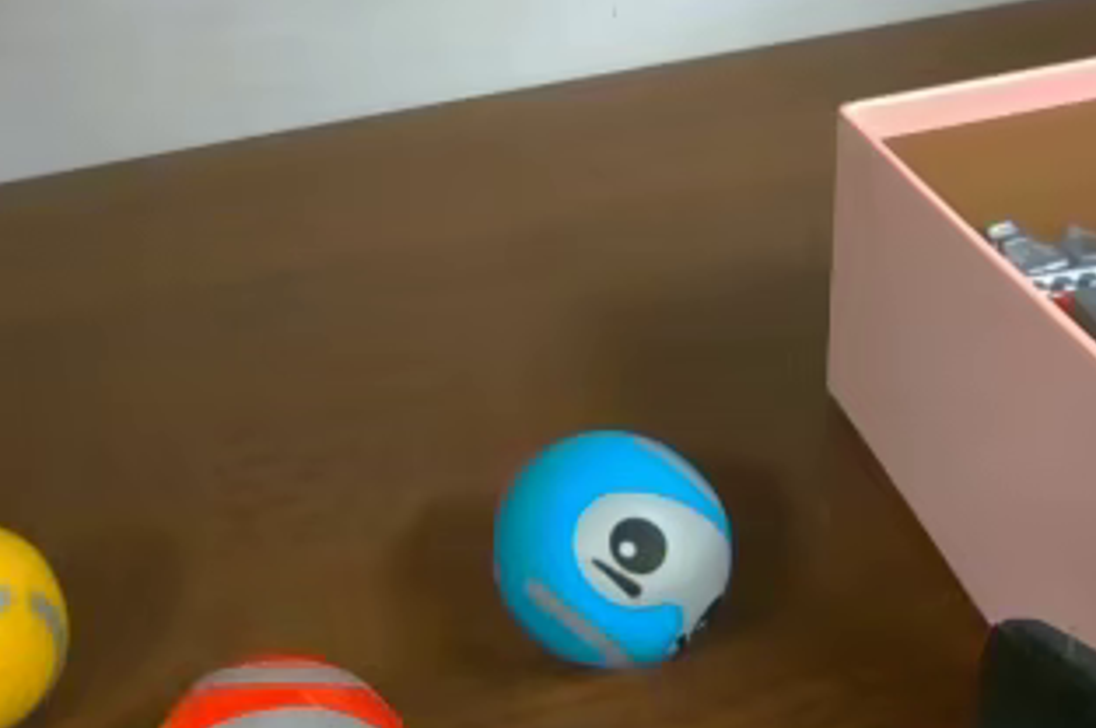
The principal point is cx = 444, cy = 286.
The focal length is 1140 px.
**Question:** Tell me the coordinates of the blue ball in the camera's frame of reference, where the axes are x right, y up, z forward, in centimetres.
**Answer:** (4.0, -6.0, 26.3)

